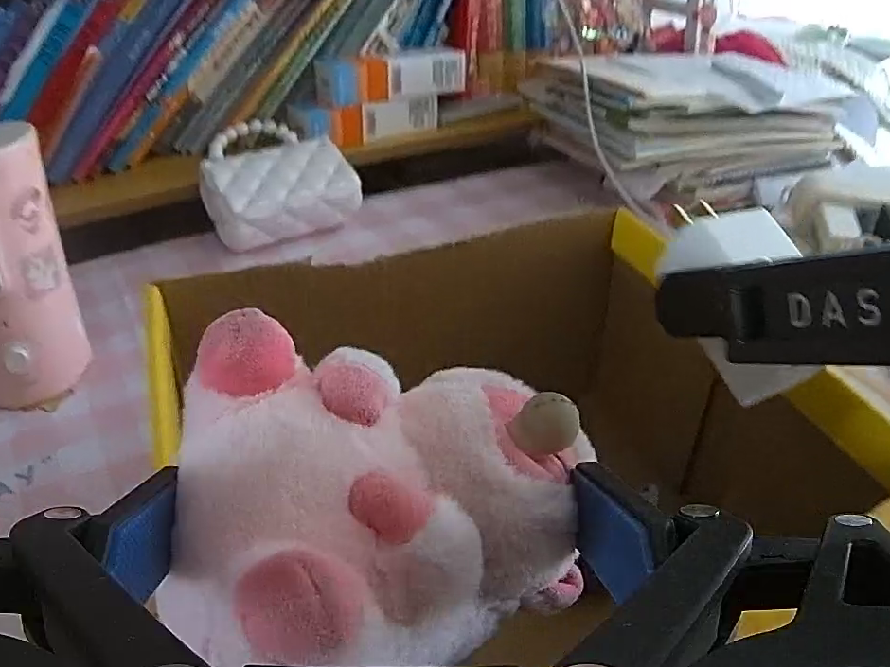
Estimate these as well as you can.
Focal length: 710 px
Gust hitting the white quilted purse at pixel column 278, row 192 on its centre-facing side: would it move left or right in the photo?
Options: right | left
left
A gripper starting at the camera moves straight at a fixed speed. Which of the white quilted purse at pixel column 278, row 192 or the pink plush toy at pixel column 345, row 485 takes less time to reach?
Options: the white quilted purse | the pink plush toy
the pink plush toy
